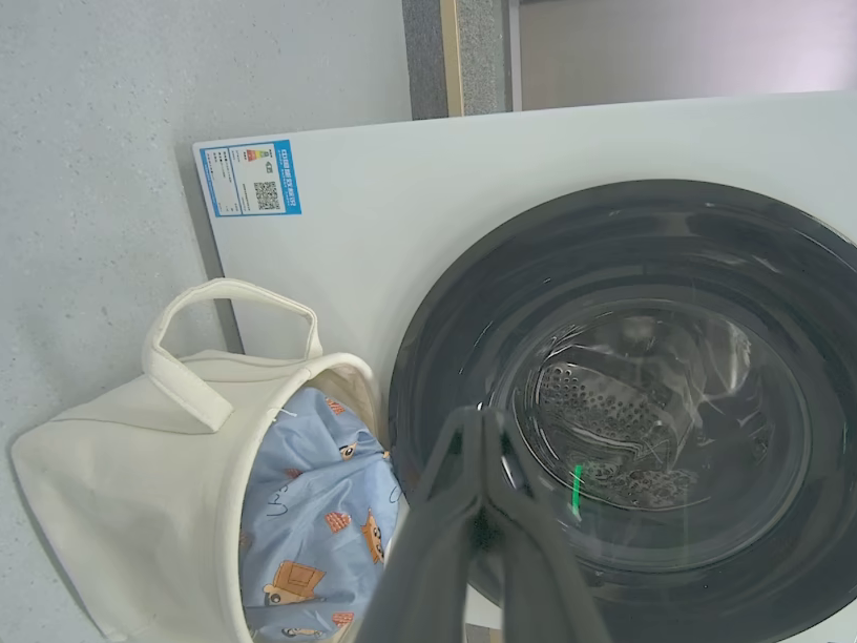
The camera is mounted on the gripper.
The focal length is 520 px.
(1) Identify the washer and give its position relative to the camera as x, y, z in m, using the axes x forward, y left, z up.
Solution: [0.401, -0.226, 0.056]
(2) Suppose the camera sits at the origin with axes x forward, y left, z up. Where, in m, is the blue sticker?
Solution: [0.488, 0.238, 0.190]
